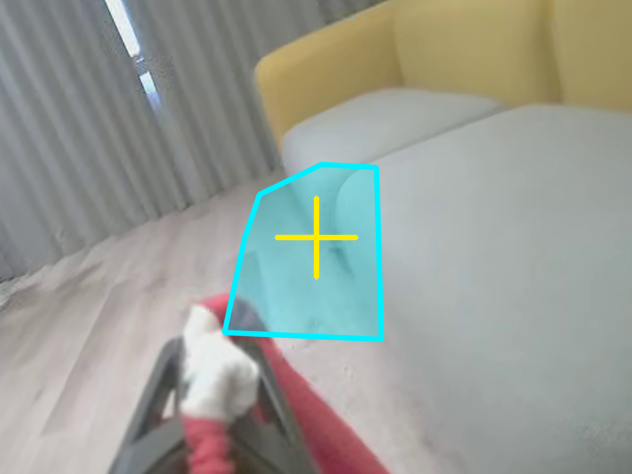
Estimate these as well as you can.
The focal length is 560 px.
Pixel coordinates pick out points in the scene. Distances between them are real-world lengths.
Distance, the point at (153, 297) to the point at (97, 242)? 1.54 metres.
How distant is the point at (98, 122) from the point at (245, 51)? 0.97 metres.
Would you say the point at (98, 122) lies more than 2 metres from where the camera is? Yes.
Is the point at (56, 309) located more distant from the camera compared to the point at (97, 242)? No.
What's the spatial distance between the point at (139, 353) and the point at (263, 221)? 1.05 metres.
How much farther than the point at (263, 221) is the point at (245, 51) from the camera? 0.75 metres.
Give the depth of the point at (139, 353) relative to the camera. 1.72 metres.
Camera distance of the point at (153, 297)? 2.17 metres.
